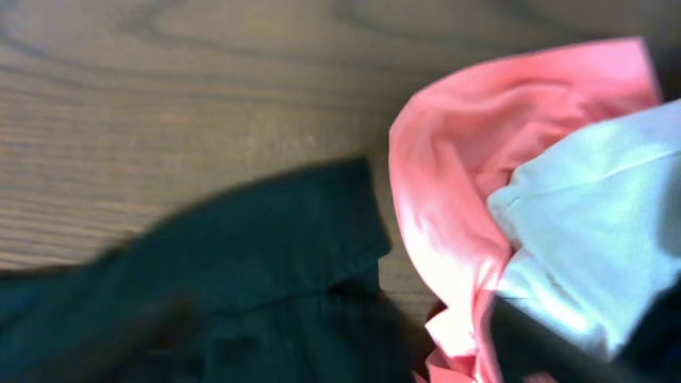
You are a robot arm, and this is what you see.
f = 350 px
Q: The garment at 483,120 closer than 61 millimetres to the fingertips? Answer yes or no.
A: no
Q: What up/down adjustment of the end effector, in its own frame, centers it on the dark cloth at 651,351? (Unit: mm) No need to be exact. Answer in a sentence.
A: From the hand camera's perspective, the dark cloth at 651,351 is offset from the gripper centerline by 39 millimetres down.
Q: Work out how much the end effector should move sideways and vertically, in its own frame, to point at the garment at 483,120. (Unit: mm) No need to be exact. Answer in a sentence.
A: Aligning the claw with the garment at 483,120 in gripper coordinates takes 78 millimetres right and 28 millimetres up.
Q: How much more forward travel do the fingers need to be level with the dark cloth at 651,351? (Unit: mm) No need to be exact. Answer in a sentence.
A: Counting only the direction the gripper points, the dark cloth at 651,351 is ahead of the jaw tips by 22 millimetres.
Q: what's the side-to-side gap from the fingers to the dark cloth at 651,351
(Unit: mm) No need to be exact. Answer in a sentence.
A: Lining my fingers up with the dark cloth at 651,351 takes a sideways move of 120 millimetres right.
